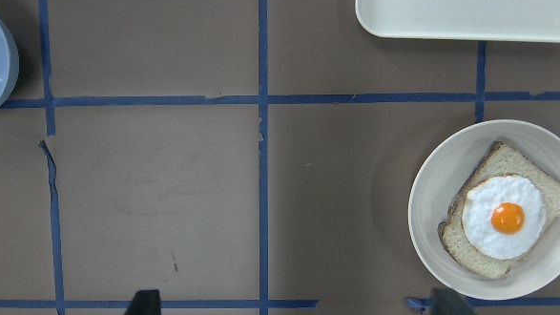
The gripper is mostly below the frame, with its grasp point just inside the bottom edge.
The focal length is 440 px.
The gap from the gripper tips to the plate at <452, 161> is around 39.0 centimetres.
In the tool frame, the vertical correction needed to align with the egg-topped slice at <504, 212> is 5.2 centimetres down.
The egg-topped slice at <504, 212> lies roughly 39.8 centimetres from the fingertips.
